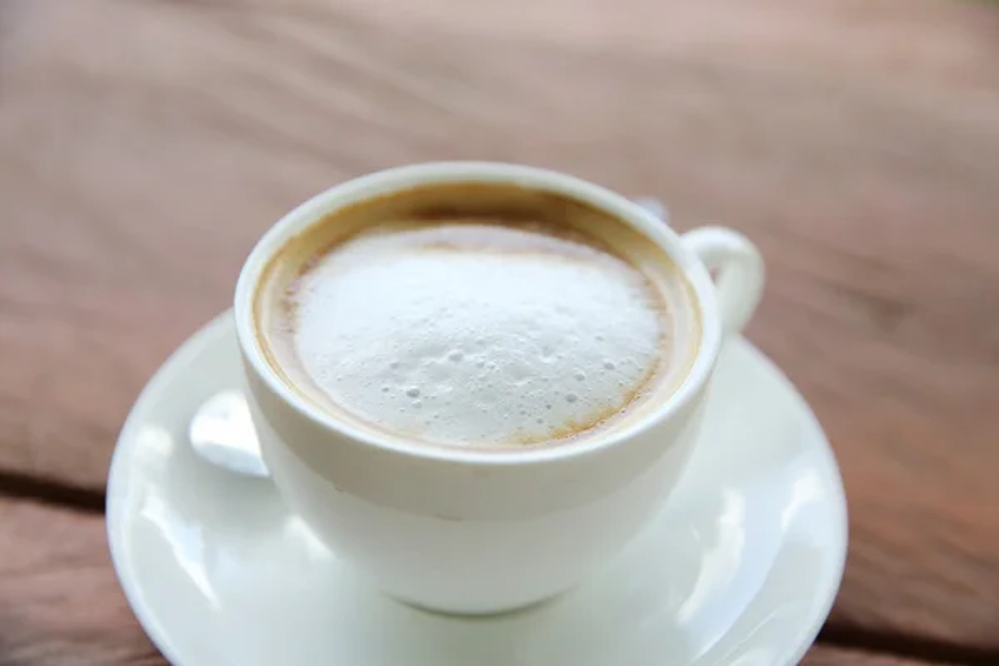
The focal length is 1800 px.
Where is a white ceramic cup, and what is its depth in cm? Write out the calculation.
Position in the image: (490, 493)
Opposite edges: (300, 513), (760, 293)
Size in the image = √((760 - 300)² + (513 - 293)²) = 510 px
Real size ≈ 8.8 cm
Distance = focal length × real size / size in the image = 1800 × 8.8 / 510 = 31.1 cm
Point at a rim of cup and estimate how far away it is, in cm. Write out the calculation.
Position in the image: (480, 175)
Opposite edges: (237, 282), (716, 315)
Size in the image = √((716 - 237)² + (315 - 282)²) = 480 px
Real size ≈ 9.4 cm
Distance = focal length × real size / size in the image = 1800 × 9.4 / 480 = 35.2 cm
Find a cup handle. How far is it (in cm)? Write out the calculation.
Position in the image: (730, 272)
Opposite edges: (711, 227), (748, 322)
Size in the image = √((748 - 711)² + (322 - 227)²) = 102 px
Real size ≈ 2.0 cm
Distance = focal length × real size / size in the image = 1800 × 2.0 / 102 = 35.3 cm
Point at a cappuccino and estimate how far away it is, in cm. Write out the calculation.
Position in the image: (478, 317)
Opposite edges: (255, 307), (698, 327)
Size in the image = √((698 - 255)² + (327 - 307)²) = 443 px
Real size ≈ 8.2 cm
Distance = focal length × real size / size in the image = 1800 × 8.2 / 443 = 33.3 cm
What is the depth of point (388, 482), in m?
0.30
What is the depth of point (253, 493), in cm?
35.4
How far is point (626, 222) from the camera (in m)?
0.36
